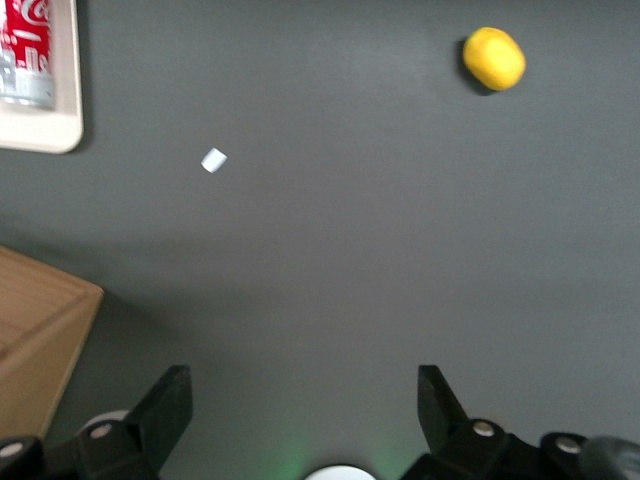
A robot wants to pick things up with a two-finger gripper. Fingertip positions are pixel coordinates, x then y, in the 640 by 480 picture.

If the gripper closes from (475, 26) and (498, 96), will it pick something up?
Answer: Yes

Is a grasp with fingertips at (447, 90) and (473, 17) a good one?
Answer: No

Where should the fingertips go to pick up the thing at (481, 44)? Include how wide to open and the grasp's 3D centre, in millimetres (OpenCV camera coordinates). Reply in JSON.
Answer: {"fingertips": [[464, 82], [513, 37]], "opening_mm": 78, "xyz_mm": [204, -225, 476]}

